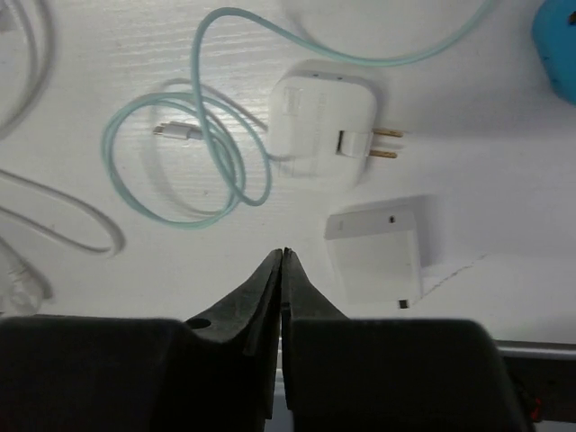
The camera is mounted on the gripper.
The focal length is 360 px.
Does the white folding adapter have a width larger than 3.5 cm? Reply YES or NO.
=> YES
